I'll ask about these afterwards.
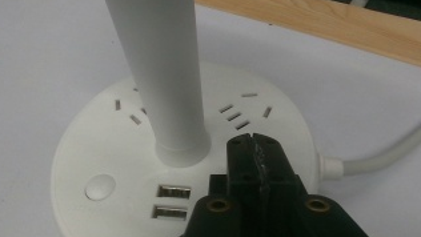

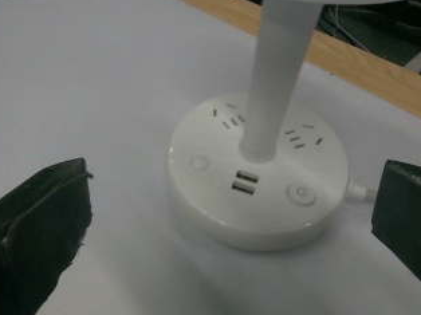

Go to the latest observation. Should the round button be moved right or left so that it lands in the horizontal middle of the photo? left
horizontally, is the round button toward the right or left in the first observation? left
